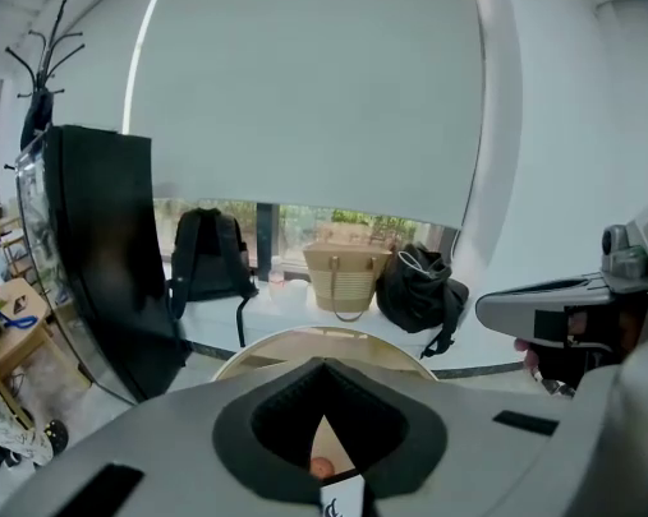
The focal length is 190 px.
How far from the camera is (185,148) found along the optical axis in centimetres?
67.3

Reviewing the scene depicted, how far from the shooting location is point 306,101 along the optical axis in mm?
620

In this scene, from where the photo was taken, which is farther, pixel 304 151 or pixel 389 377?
pixel 304 151

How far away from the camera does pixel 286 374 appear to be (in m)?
0.08

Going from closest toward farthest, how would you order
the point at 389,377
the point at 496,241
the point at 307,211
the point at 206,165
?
the point at 389,377 → the point at 496,241 → the point at 206,165 → the point at 307,211

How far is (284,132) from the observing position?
2.177ft

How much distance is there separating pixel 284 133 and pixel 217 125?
291 mm

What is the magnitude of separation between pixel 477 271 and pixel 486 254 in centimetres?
8.3

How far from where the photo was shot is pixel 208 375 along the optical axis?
0.76m

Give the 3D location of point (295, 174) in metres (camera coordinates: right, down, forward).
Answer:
(-0.110, -0.333, 0.721)

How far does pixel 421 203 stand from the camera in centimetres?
75.1

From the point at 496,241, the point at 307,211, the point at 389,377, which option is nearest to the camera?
the point at 389,377

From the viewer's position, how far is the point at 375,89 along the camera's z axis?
597 millimetres

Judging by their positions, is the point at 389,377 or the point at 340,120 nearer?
the point at 389,377

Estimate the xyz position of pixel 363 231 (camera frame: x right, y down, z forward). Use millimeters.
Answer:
(240, -163, 1147)

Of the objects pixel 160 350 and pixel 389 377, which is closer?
pixel 389 377

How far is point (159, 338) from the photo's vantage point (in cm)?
61.9

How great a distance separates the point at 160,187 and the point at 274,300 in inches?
30.64

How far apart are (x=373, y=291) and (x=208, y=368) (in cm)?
88.3

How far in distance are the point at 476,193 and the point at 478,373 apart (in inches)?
41.07

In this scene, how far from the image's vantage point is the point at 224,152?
2.255 ft

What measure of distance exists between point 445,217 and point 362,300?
52.2 centimetres

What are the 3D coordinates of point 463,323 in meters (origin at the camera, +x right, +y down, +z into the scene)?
(0.627, 0.290, 0.733)
